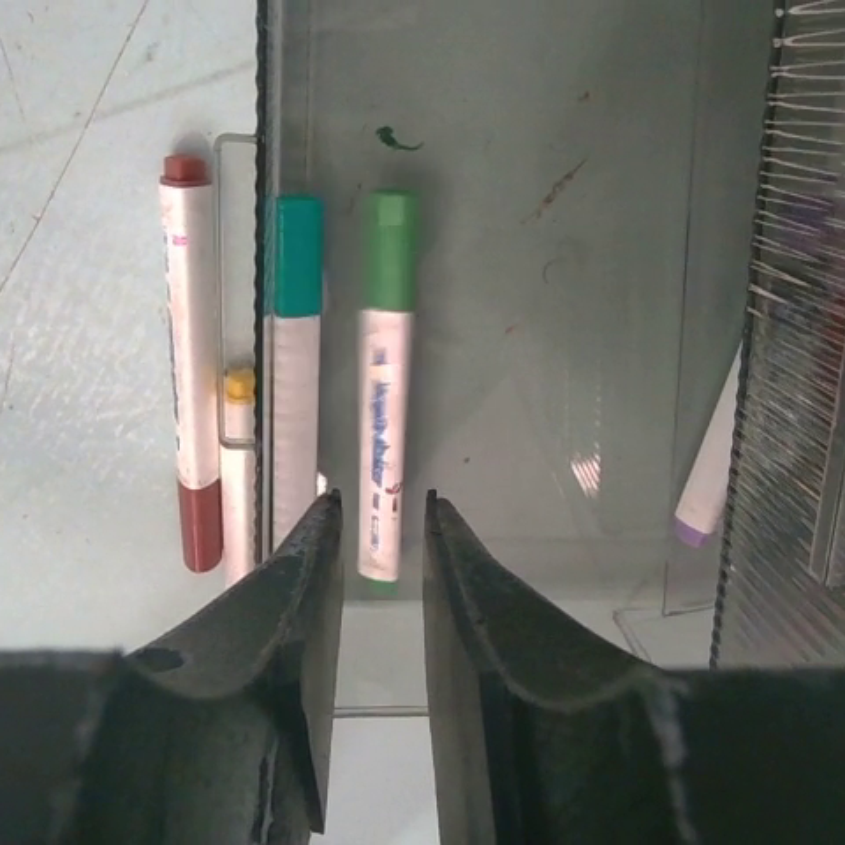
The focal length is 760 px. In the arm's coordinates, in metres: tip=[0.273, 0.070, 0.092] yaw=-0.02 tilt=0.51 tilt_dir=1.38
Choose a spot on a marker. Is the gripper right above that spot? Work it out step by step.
Marker: pixel (189, 224)
Where the gripper would land: (358, 378)
Offset right in the picture ≈ -0.043 m
Offset up in the picture ≈ 0.045 m
Picture right, in the arm's axes = (cos(yaw), sin(yaw)) = (cos(-0.02), sin(-0.02)) = (1.000, -0.020)
Picture up, in the arm's axes = (-sin(yaw), cos(yaw)) = (0.020, 1.000)
Move = offset right * picture right + offset up * picture up = -0.043 * (1.000, -0.020) + 0.045 * (0.020, 1.000) = (-0.042, 0.046) m
New position = tip + move = (0.273, 0.070) + (-0.042, 0.046) = (0.231, 0.116) m
Distance to move = sqrt((-0.042)^2 + 0.046^2) = 0.062 m
Lined up (within 0.02 m)? 0.062 >= 0.02, so no
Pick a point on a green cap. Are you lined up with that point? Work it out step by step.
Green cap: pixel (391, 203)
Where the gripper would land: (358, 378)
Offset right in the picture ≈ 0.010 m
Offset up in the picture ≈ 0.048 m
Picture right, in the arm's axes = (cos(yaw), sin(yaw)) = (cos(-0.02), sin(-0.02)) = (1.000, -0.020)
Picture up, in the arm's axes = (-sin(yaw), cos(yaw)) = (0.020, 1.000)
Move = offset right * picture right + offset up * picture up = 0.010 * (1.000, -0.020) + 0.048 * (0.020, 1.000) = (0.011, 0.048) m
New position = tip + move = (0.273, 0.070) + (0.011, 0.048) = (0.284, 0.118) m
Distance to move = sqrt(0.011^2 + 0.048^2) = 0.049 m
Lined up (within 0.02 m)? 0.049 >= 0.02, so no
